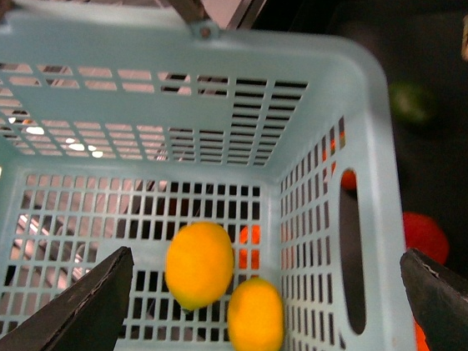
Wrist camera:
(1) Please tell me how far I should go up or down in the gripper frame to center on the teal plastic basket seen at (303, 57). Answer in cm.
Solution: You'd move 3.5 cm up.
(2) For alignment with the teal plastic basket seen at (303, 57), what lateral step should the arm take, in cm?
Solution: 3.5 cm right, roughly.
